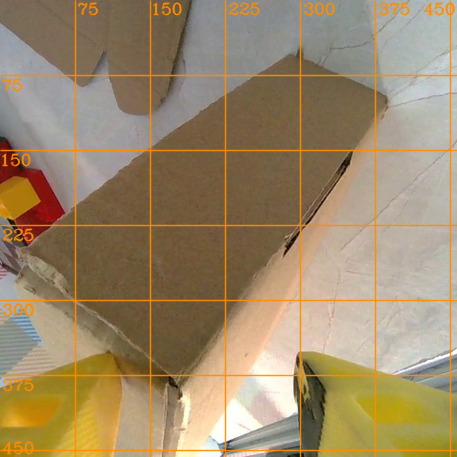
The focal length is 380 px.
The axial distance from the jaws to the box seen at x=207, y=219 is 3.0 centimetres.
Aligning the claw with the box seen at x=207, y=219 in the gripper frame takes 0.0 centimetres left and 2.8 centimetres up.
